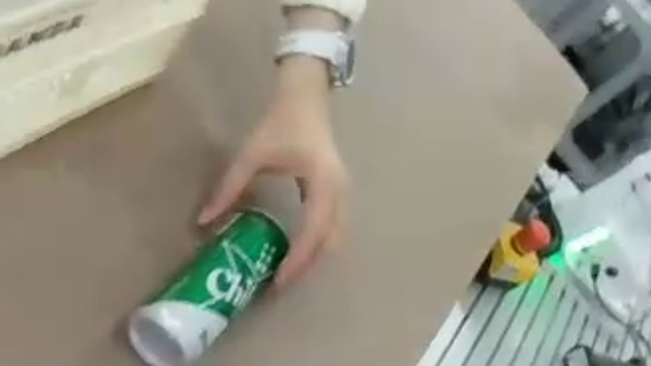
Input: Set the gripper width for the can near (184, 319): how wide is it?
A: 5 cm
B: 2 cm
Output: A: 5 cm
